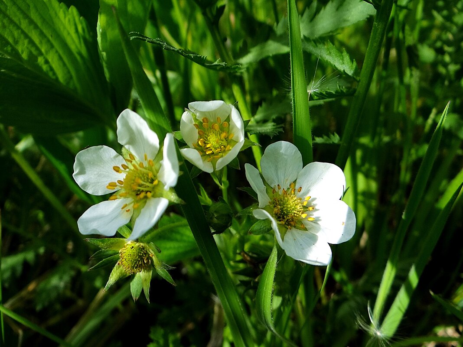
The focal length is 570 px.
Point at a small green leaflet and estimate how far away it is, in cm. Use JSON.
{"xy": [189, 55], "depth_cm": 9.9}
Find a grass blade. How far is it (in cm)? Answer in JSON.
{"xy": [408, 215], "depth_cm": 10.6}
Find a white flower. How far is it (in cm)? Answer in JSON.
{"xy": [127, 178], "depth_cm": 9.9}
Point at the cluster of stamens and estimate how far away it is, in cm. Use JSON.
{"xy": [135, 181], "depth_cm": 9.7}
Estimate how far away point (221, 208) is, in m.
0.094
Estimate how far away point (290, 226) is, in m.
0.102
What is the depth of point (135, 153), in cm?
9.8
